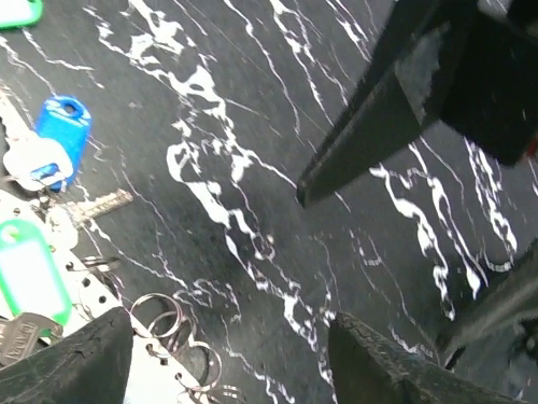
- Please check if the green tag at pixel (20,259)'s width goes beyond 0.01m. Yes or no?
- yes
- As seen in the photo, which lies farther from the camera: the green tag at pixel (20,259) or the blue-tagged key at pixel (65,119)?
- the blue-tagged key
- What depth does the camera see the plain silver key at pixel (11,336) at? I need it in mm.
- 182mm
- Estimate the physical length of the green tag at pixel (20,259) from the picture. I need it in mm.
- 40mm
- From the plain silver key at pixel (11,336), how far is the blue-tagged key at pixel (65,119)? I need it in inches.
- 3.9in
